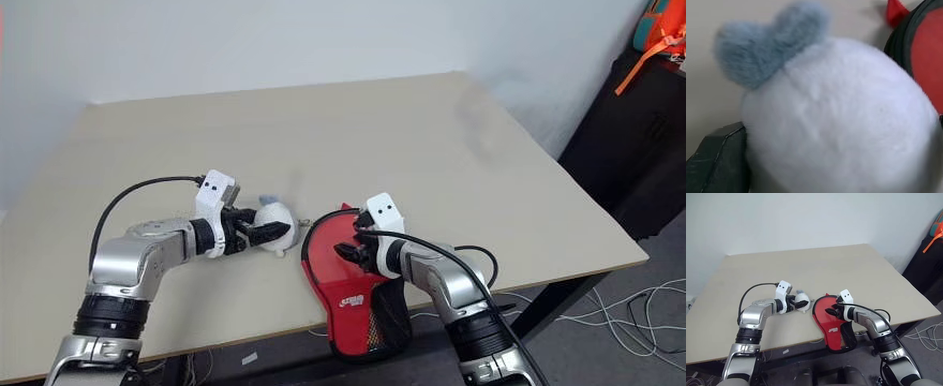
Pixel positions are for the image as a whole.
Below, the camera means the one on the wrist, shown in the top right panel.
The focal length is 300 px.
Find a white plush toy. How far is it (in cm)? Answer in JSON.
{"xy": [842, 138], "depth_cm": 7.8}
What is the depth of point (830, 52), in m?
0.088
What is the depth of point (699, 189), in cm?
6.2
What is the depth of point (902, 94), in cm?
8.8
